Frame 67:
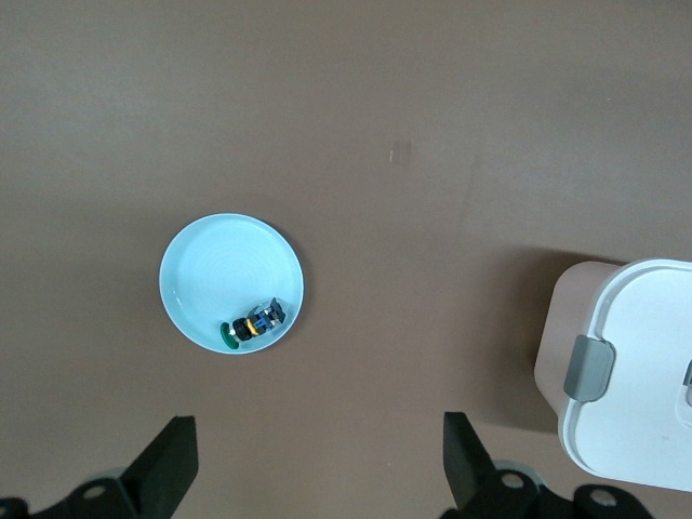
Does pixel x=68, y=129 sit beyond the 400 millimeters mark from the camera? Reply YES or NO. YES
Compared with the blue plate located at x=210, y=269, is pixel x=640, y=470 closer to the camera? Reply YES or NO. YES
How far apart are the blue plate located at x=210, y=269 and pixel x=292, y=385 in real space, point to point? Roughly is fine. Roughly 195 millimeters
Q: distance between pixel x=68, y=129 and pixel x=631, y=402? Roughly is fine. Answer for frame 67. Roughly 717 millimeters
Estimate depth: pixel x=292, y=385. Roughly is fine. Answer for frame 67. Roughly 583 millimeters
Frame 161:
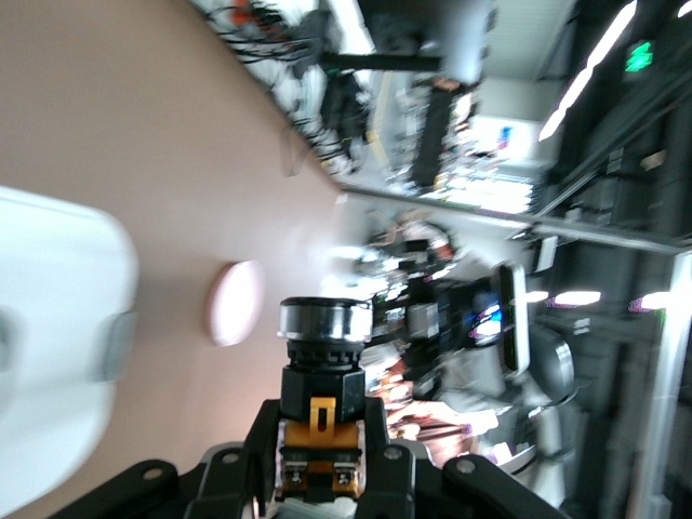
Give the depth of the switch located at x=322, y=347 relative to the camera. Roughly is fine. Roughly 143 millimeters
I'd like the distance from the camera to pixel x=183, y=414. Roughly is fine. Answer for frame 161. Roughly 799 millimeters
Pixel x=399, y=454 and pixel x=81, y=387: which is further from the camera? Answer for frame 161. Pixel x=81, y=387
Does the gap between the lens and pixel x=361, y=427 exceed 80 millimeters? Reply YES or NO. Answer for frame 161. YES
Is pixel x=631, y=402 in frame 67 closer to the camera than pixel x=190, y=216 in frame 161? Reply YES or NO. YES
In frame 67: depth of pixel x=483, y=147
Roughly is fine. Roughly 525 millimeters
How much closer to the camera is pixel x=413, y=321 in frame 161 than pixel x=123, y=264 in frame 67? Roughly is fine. 156 millimeters
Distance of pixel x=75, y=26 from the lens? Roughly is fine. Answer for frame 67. Roughly 503 millimeters
